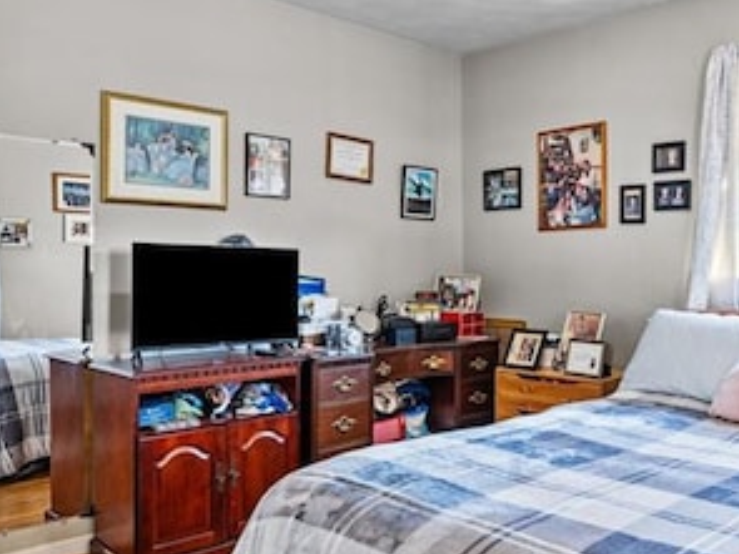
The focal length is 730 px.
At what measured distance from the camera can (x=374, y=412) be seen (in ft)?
12.5

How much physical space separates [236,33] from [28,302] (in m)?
1.62

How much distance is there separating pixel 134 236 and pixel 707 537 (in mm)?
2857

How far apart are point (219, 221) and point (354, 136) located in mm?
990

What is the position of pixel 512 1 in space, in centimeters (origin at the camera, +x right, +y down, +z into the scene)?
(77, -146, 379)

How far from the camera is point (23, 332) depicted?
3303 mm

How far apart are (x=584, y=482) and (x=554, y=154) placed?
2719 millimetres

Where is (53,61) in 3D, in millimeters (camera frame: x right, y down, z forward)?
(-1304, -921, 3391)

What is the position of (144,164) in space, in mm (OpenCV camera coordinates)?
(-998, -521, 3594)

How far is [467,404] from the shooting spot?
4179 millimetres

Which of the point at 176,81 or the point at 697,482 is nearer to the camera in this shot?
the point at 697,482

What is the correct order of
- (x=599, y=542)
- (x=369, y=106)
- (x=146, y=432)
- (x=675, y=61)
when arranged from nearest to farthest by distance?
(x=599, y=542) < (x=146, y=432) < (x=675, y=61) < (x=369, y=106)

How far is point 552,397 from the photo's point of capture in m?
3.72

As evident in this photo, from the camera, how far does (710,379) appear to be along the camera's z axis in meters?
2.76

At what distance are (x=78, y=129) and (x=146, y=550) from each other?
180 cm

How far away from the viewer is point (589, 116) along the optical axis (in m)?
4.03

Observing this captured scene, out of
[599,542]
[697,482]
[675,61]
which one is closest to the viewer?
[599,542]

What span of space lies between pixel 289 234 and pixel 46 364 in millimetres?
1315

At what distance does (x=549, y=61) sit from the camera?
4.25m

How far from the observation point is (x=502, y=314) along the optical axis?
4.55 meters

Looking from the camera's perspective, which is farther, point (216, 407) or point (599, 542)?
point (216, 407)

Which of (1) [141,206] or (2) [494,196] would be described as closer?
(1) [141,206]

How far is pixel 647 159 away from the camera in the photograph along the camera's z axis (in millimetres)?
3748
